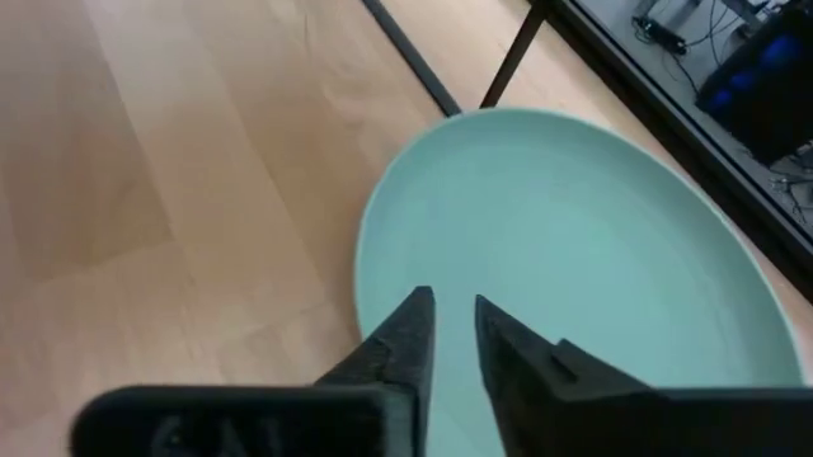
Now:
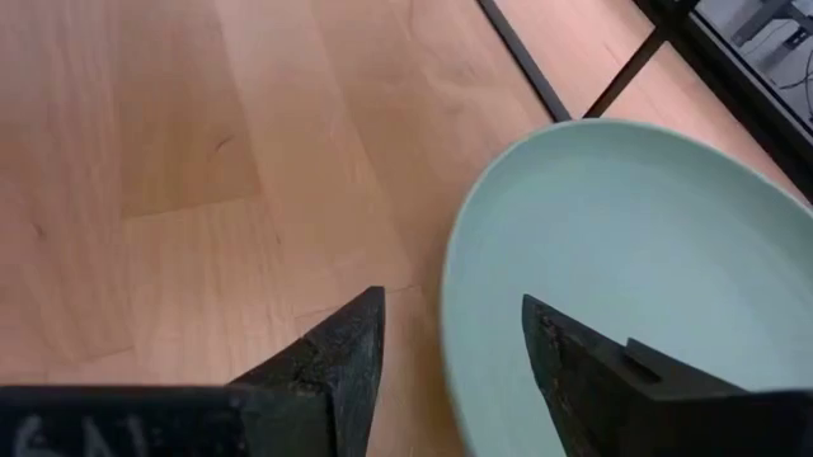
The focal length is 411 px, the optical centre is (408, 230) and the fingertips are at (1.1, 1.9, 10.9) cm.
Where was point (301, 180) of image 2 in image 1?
[209, 217]
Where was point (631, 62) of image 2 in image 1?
[515, 46]
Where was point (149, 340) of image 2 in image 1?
[73, 398]
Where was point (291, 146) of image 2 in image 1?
[196, 183]
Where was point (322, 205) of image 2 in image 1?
[231, 238]
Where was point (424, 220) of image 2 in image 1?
[331, 232]
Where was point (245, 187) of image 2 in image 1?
[155, 232]
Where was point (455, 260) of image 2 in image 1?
[364, 268]
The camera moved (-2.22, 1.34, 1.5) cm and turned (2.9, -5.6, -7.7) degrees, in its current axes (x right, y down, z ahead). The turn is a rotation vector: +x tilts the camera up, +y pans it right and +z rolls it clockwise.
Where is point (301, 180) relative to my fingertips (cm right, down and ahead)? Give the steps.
In image 1: (209, 217)
Lens distortion: small
With the camera's turn undone = (209, 217) rotated by (-2.9, 5.6, 7.7) degrees = (259, 215)
Shift in x = 259 - 301 = -42 px
Pixels from centre = 259 - 408 = -149 px
Depth = (focal length * move right - pixels from centre * move ahead) / shift = (411 * (-2.22) - (-149) * 1.5) / (-42) = (-912.42 - (-223.5)) / (-42) = -688.92 / (-42) = 16.4 cm
Right of the camera = (x - centre x) * depth / focal length = (301 - 408) * 16.4 / 411 = -4.3 cm
Down from the camera = (y - centre y) * depth / focal length = (180 - 230) * 16.4 / 411 = -2.0 cm
From the fingertips = (right, down, depth) - fingertips = (-4.3, -2.0, 16.4) - (1.1, 1.9, 10.9) = (-5.4, -3.9, 5.5) cm
Is that point where the fingertips would close? no
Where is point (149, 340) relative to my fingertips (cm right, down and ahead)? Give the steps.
In image 1: (73, 398)
Lens distortion: small
With the camera's turn undone = (73, 398) rotated by (-2.9, 5.6, 7.7) degrees = (111, 368)
Shift in x = 111 - 149 = -38 px
Pixels from centre = 111 - 408 = -297 px
Depth = (focal length * move right - pixels from centre * move ahead) / shift = (411 * (-2.22) - (-297) * 1.5) / (-38) = (-912.42 - (-445.5)) / (-38) = -466.92 / (-38) = 12.3 cm
Right of the camera = (x - centre x) * depth / focal length = (149 - 408) * 12.3 / 411 = -7.8 cm
Down from the camera = (y - centre y) * depth / focal length = (340 - 230) * 12.3 / 411 = 3.3 cm
From the fingertips = (right, down, depth) - fingertips = (-7.8, 3.3, 12.3) - (1.1, 1.9, 10.9) = (-8.9, 1.4, 1.4) cm
Is that point where the fingertips would close? no
